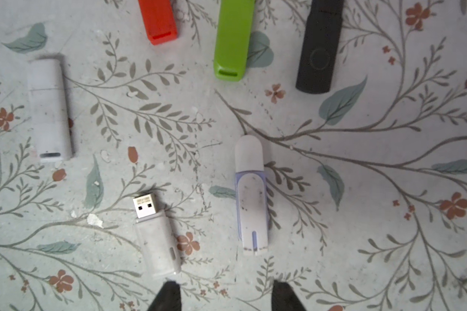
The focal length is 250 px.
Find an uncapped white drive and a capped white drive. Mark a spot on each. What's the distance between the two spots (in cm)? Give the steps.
Uncapped white drive: at (154, 235), depth ≈ 15.3 cm
Capped white drive: at (49, 109), depth ≈ 15.3 cm
Difference in the image plane ≈ 9.6 cm
Depth difference = 15.3 − 15.3 = 0.0 cm
Straight-line distance = √(difference in the image plane² + depth difference²) = √(9.6² + 0.0²) = 9.6 cm
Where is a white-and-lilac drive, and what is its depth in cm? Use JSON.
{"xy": [252, 195], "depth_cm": 14.7}
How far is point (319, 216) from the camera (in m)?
0.158
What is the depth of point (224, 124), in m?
0.153
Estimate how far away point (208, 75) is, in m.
0.150
